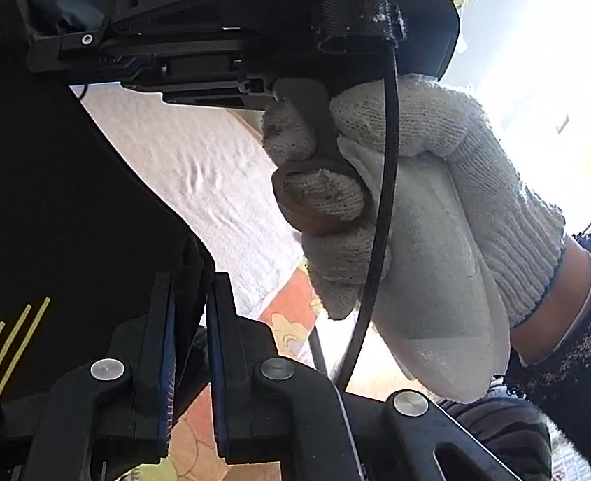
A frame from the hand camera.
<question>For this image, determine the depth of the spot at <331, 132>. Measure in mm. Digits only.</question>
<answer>149</answer>
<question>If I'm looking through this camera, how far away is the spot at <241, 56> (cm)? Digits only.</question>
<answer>13.1</answer>
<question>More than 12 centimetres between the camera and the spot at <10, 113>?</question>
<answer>Yep</answer>
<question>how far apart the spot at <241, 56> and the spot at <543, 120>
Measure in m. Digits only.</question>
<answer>1.868</answer>
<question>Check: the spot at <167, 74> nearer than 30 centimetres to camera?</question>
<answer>Yep</answer>
